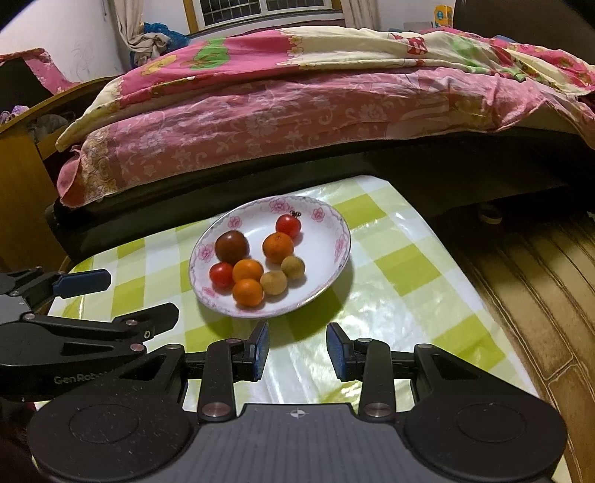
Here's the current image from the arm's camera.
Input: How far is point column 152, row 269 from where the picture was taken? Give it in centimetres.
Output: Approx. 35.1 cm.
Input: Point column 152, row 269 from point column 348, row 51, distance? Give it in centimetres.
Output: Approx. 45.9 cm.
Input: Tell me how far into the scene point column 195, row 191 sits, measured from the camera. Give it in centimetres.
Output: Approx. 37.8 cm.
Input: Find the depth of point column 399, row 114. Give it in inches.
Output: Approx. 14.1 in.
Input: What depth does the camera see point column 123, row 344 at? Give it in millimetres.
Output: Approx. 104 mm.
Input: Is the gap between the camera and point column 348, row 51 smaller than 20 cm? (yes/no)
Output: No.
